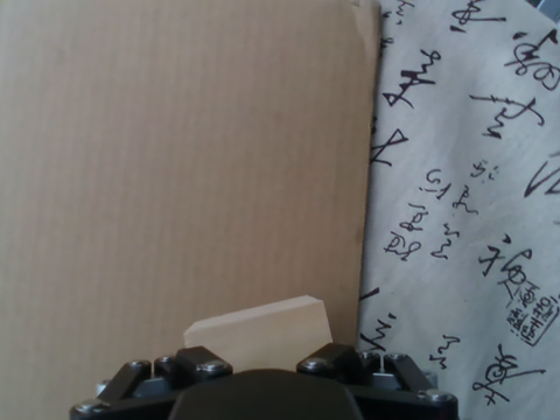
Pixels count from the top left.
**Quick one: depth of point column 141, row 224?**
0.309 meters.

**What distance separates point column 434, row 19 from the camera?**
0.328 meters.

**Estimate the distance between the camera and point column 291, row 252.**
0.311 meters.

**More than 0.7 meters between the camera and point column 491, row 67? Write 1 for yes and 0 for no.**
0

**Is point column 349, row 92 less than 0.13 meters away from where the picture was taken? Write 1 for yes and 0 for no.**
0

